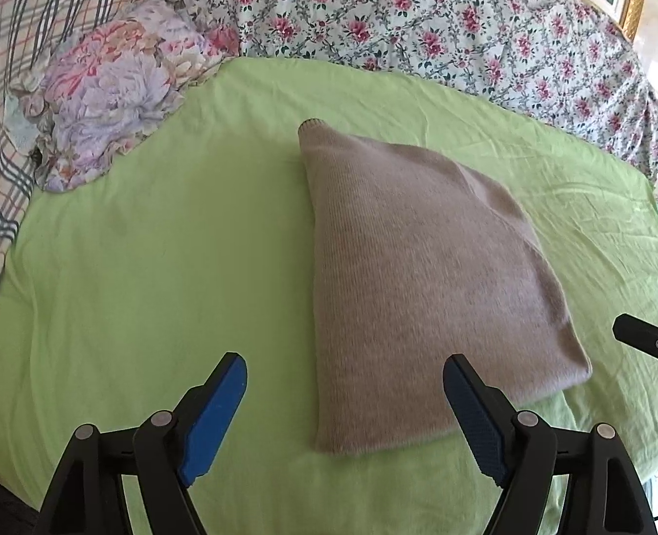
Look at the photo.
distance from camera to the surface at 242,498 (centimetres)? 13.1 centimetres
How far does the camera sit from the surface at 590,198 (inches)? 16.3 inches
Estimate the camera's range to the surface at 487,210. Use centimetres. 25.8 centimetres
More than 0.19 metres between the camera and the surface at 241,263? Yes
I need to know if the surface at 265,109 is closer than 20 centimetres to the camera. No
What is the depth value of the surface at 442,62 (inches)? 18.5 inches
